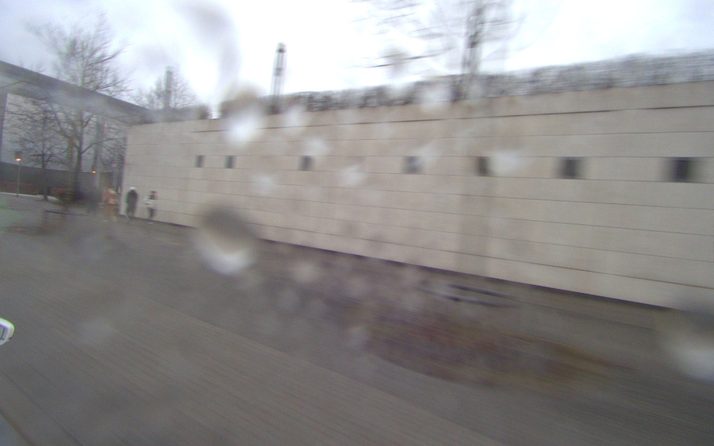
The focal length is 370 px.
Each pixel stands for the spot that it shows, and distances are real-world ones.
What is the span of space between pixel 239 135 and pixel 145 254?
31.7 feet

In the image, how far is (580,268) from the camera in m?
10.1

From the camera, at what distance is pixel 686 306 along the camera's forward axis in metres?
8.90

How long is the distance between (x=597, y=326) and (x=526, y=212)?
4.74 metres

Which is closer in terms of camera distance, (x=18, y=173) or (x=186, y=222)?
(x=186, y=222)

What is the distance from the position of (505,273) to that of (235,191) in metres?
12.5

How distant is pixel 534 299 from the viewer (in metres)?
8.86

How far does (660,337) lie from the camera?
639 centimetres

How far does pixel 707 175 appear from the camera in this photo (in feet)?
28.9

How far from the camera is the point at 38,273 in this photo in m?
6.14

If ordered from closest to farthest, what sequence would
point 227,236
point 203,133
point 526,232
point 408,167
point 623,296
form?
point 623,296 → point 526,232 → point 408,167 → point 227,236 → point 203,133

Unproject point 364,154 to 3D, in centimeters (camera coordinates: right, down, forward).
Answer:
(24, -286, 1381)

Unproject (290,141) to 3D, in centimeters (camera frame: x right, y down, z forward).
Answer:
(-294, -381, 1580)

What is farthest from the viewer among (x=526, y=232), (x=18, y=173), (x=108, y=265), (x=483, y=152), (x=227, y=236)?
(x=18, y=173)

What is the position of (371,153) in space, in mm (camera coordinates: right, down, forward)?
(487, -2844, 13690)

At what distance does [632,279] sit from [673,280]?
2.72 ft

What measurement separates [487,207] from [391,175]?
140 inches

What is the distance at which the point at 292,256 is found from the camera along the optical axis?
1205 cm

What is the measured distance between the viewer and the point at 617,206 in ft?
31.7

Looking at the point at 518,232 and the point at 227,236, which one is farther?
the point at 227,236

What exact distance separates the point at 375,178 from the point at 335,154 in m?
2.13

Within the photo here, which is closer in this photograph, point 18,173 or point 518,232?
point 518,232

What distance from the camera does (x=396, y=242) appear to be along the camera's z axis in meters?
13.0
